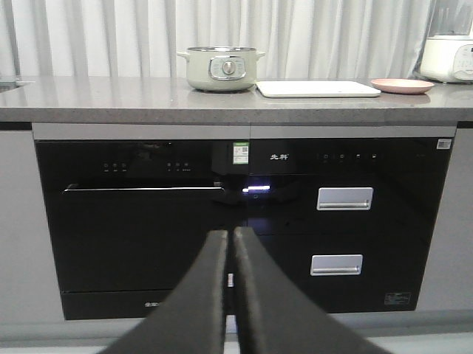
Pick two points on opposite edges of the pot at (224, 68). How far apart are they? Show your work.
Real size ≈ 23.3 cm
Endpoints: (186, 68), (256, 68)
Apparent size = 256 - 186 = 70 px
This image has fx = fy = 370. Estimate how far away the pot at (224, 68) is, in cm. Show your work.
Depth = focal length · real size / apparent size = 370 · 23.3 / 70 = 123.2 cm
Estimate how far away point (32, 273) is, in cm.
114.1
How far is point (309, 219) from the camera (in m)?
1.135
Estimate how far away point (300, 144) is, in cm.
104.7
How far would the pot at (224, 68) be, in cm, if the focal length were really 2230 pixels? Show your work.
Depth = focal length · real size / apparent size = 2230 · 23.3 / 70 = 742.3 cm
